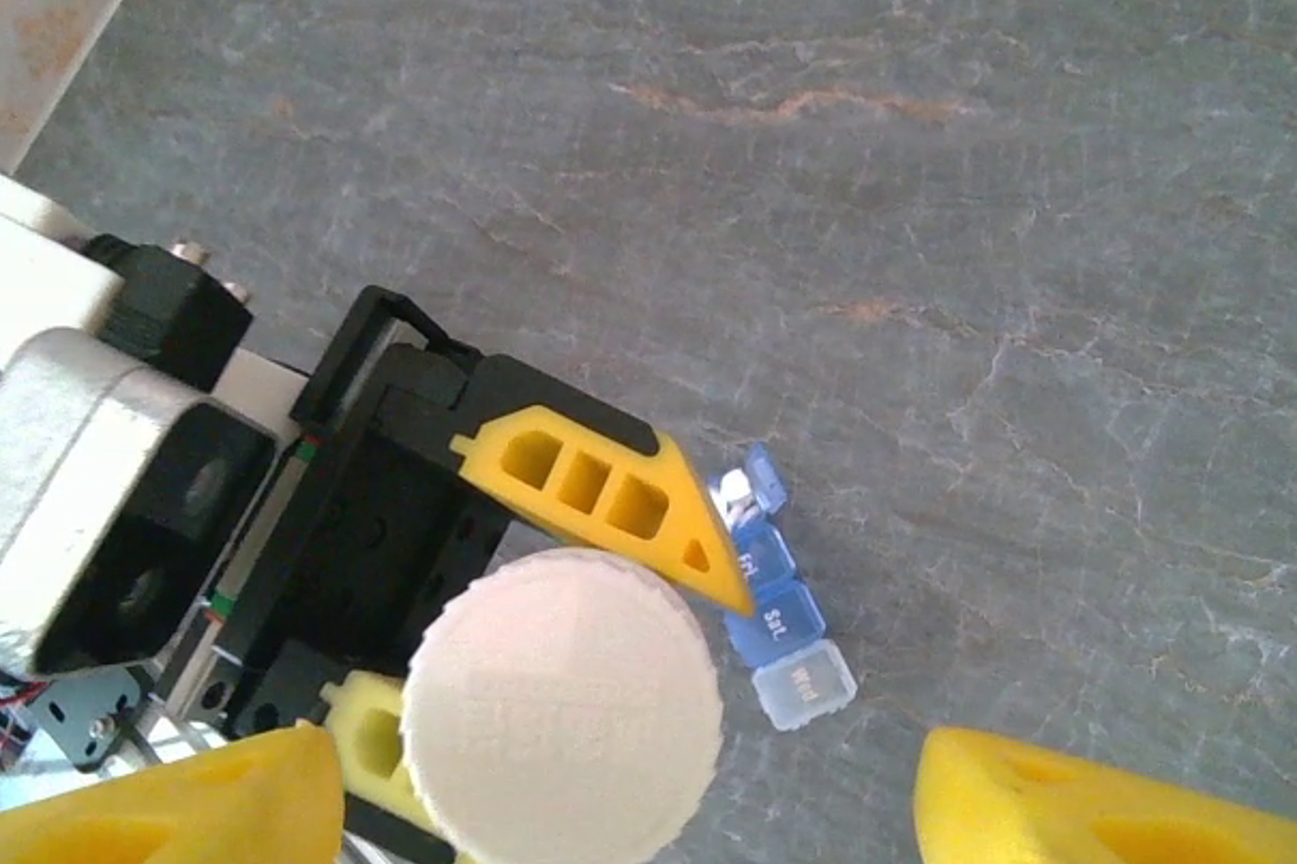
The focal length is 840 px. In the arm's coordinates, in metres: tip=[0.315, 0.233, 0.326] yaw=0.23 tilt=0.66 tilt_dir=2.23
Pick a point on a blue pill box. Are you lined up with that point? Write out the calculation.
Blue pill box: at (785, 620)
Going straight down, the gripper lands at: (652, 750)
Offset right in the picture ~ -0.019 m (as if seen from straight overhead; perspective puts the point's pixel right of the landing spot)
Offset up in the picture ~ 0.000 m
Picture right, in the arm's axes = (cos(yaw), sin(yaw)) = (cos(0.23), sin(0.23)) = (0.974, 0.228)
Picture up, in the arm's axes = (-sin(yaw), cos(yaw)) = (-0.228, 0.974)
Move = offset right * picture right + offset up * picture up = -0.019 * (0.974, 0.228) + 0.000 * (-0.228, 0.974) = (-0.019, -0.004) m
New position = tip + move = (0.315, 0.233) + (-0.019, -0.004) = (0.296, 0.229) m
Length of the move = sqrt((-0.019)**2 + (-0.004)**2) = 0.019 m
Lined up (within 0.02 m)? 0.019 < 0.02, so yes
